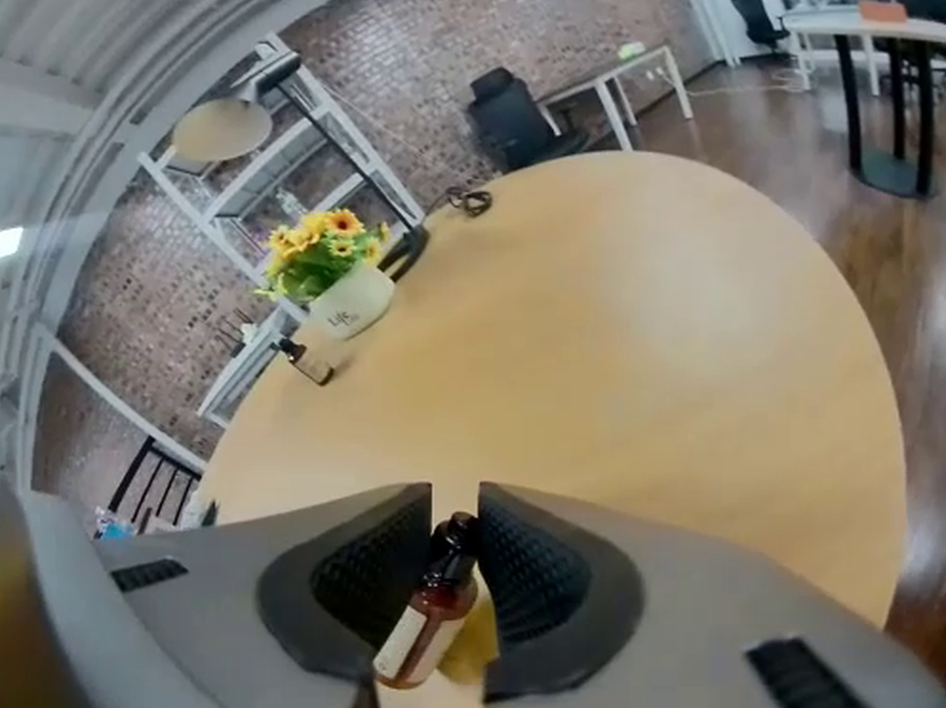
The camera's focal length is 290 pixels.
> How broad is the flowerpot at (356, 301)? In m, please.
0.073 m
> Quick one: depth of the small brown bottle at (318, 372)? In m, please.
0.361 m
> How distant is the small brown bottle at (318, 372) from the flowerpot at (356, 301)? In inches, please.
4.4 in
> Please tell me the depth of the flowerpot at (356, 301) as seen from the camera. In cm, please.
39.3 cm
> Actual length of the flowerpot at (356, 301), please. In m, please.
0.122 m
